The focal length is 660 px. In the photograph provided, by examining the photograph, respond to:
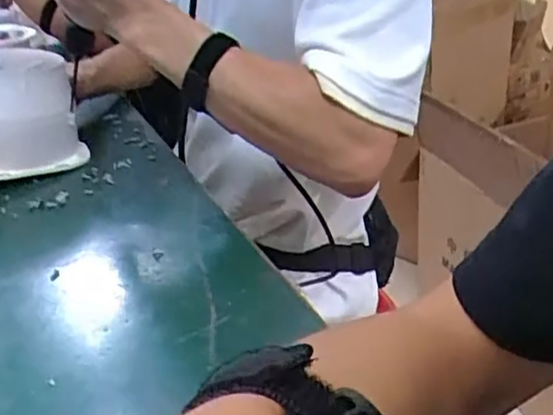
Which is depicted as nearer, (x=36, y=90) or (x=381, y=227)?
(x=36, y=90)

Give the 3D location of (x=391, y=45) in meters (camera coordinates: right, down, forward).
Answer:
(0.091, -0.128, 0.533)

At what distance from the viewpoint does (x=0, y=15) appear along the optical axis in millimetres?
904

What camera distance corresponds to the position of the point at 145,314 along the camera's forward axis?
43.9 cm

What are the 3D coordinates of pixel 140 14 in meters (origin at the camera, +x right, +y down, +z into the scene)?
(-0.111, -0.158, 0.541)

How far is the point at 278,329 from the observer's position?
0.414m

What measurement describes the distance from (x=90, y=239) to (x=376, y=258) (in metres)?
0.407

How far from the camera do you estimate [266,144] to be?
1.810 ft

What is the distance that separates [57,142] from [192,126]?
139 mm

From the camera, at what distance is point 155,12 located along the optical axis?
55.0 cm

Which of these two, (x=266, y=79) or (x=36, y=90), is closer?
(x=266, y=79)

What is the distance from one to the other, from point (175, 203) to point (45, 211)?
12.1 cm

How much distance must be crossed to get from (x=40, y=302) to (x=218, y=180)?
12.26 inches

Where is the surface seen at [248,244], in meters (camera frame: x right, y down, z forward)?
(-0.021, 0.027, 0.490)

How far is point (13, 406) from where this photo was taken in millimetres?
363

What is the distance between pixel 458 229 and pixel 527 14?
0.728 meters

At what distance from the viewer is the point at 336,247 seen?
73.9cm

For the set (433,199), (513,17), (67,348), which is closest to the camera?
(67,348)

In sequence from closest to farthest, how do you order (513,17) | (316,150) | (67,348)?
(67,348) < (316,150) < (513,17)

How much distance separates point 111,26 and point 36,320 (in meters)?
0.253

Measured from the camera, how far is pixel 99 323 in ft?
1.407

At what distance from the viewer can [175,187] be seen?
23.36 inches

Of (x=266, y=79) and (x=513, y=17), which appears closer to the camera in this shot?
(x=266, y=79)
